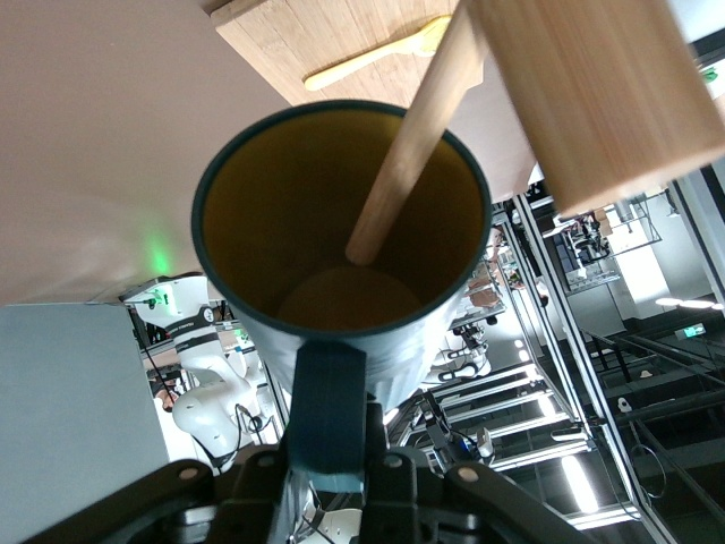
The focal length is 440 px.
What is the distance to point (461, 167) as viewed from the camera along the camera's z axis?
131 mm

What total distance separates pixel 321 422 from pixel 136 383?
206.7 cm

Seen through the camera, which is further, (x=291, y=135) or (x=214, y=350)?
(x=214, y=350)

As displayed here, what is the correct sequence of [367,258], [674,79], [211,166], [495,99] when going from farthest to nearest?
[495,99] > [367,258] > [211,166] > [674,79]

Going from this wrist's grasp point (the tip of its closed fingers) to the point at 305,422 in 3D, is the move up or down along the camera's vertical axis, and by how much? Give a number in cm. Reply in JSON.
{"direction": "up", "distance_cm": 2.8}

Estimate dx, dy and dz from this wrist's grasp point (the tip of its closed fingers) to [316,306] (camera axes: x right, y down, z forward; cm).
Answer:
(-1.1, -4.9, 2.9)

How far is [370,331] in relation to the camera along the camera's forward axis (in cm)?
10.4

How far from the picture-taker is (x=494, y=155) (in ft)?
3.463

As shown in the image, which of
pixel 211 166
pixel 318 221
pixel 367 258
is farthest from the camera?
pixel 318 221

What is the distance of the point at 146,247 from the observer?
85.0 centimetres

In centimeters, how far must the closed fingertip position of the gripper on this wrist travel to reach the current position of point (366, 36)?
41.2

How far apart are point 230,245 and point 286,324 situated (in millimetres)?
51

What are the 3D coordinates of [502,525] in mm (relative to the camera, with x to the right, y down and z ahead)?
(29, 53, 93)

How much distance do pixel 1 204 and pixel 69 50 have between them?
0.945 feet

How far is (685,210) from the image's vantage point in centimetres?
42.4

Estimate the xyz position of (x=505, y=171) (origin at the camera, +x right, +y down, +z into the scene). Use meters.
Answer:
(0.402, -0.302, 1.260)

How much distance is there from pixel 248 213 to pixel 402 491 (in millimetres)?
97

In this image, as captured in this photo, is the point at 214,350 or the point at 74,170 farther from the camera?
the point at 214,350

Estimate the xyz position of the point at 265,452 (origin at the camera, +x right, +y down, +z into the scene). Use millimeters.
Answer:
(-28, 48, 120)

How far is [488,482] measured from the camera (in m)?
0.107

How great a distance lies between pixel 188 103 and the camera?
47.2 cm

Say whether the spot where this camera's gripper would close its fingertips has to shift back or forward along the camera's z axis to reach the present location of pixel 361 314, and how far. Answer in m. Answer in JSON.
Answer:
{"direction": "forward", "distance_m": 0.026}

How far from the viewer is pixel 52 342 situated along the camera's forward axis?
1578 mm

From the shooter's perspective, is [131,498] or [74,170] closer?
[131,498]

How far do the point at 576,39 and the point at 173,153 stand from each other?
0.582 meters

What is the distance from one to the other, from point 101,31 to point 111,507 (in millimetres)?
383

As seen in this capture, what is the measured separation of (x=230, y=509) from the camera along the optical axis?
0.302ft
